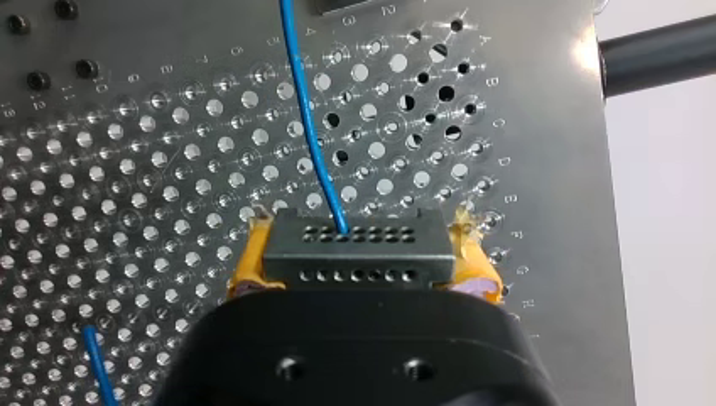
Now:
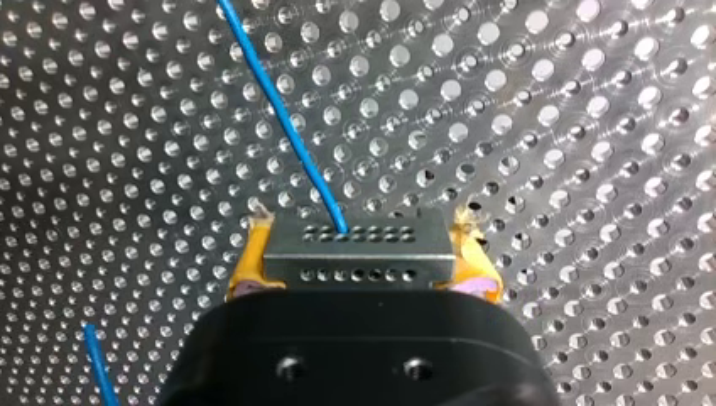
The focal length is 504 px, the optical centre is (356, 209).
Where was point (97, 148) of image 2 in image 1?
out of view
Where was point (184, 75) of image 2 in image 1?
out of view
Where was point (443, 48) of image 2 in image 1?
[44, 348]
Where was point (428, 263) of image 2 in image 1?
moved
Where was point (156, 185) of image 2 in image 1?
out of view
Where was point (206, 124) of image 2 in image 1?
out of view
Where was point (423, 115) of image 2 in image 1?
[42, 388]
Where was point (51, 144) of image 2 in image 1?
out of view
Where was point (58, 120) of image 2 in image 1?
out of view
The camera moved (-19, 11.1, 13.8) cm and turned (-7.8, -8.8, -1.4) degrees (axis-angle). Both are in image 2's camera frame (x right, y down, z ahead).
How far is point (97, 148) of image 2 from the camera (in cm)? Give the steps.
Match in image 1: out of view, so can't triangulate
Depth ~ 30.7 cm
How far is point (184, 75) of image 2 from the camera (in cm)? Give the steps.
Match in image 1: out of view, so can't triangulate
Depth ~ 26.9 cm
